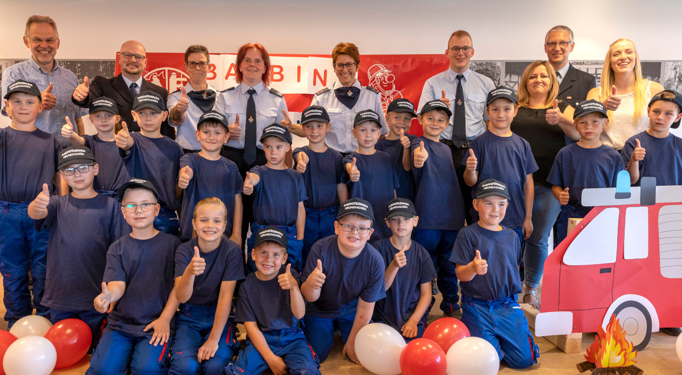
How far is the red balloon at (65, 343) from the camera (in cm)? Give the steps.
Edge pixels: (63, 319), (76, 362)
Physical size ≈ 27.1 cm
Apparent size = √((76 − 63)² + (362 − 319)²) = 45 px
Focal length ≈ 470 px
Depth = focal length × physical size / apparent size = 470 × 27.1 / 45 = 283.0 cm
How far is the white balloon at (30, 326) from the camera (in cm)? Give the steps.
Edge pixels: (9, 328), (52, 325)
Physical size ≈ 26.5 cm
Apparent size = √((52 − 9)² + (328 − 325)²) = 43 px
Depth = focal length × physical size / apparent size = 470 × 26.5 / 43 = 289.7 cm
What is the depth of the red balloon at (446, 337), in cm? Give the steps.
Edge pixels: (422, 337), (470, 335)
Physical size ≈ 29.9 cm
Apparent size = √((470 − 422)² + (337 − 335)²) = 48 px
Depth = focal length × physical size / apparent size = 470 × 29.9 / 48 = 292.8 cm
